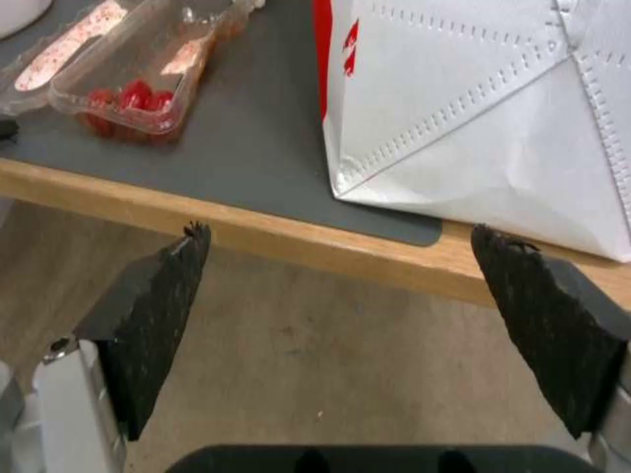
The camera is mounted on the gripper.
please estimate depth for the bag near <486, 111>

It's about 6.6 inches away.

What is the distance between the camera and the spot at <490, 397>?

37.1 inches or so.

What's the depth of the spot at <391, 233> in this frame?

Approximately 8.6 inches.

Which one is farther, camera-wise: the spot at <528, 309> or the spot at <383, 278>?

That would be the spot at <383, 278>.

